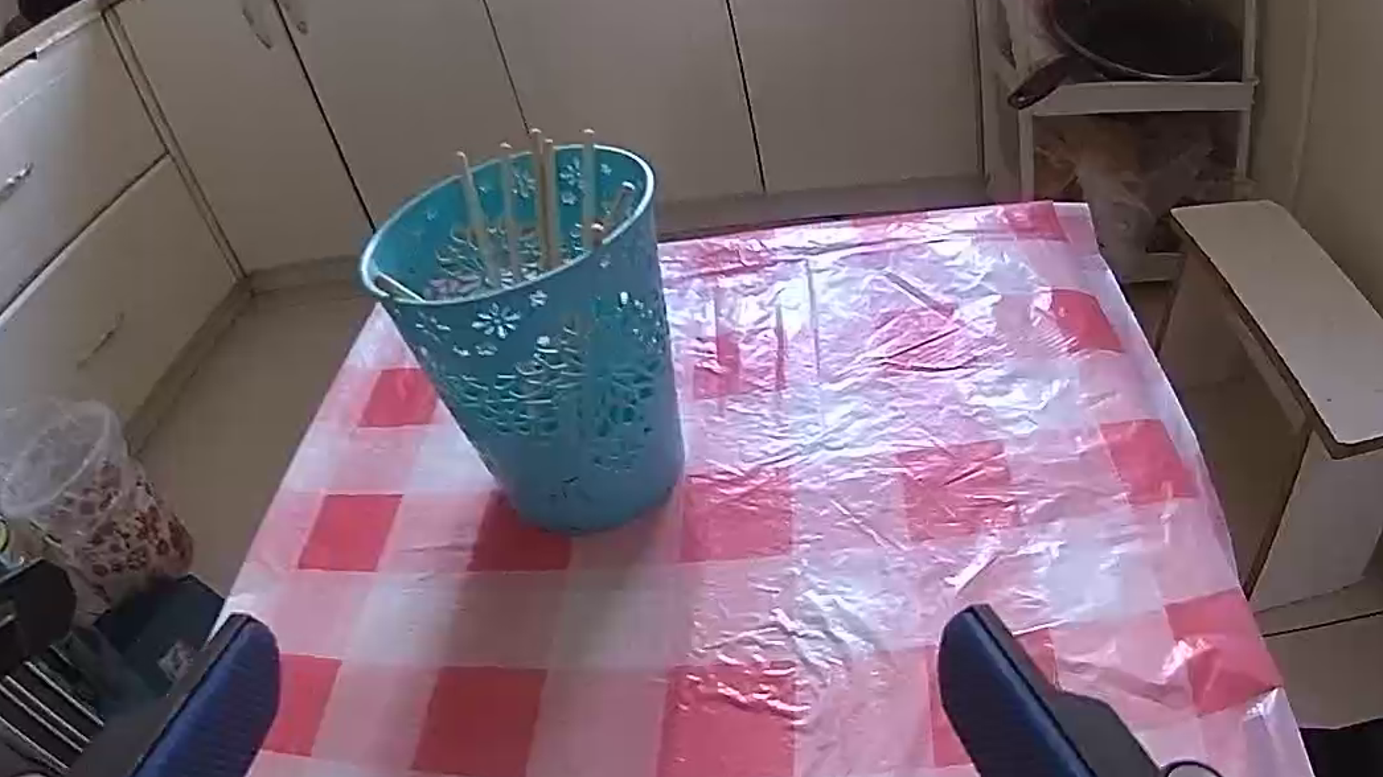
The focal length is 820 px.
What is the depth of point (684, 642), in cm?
34.4
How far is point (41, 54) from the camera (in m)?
1.071
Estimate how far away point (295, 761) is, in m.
0.334
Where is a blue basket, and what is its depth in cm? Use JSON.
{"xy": [548, 365], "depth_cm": 32.7}
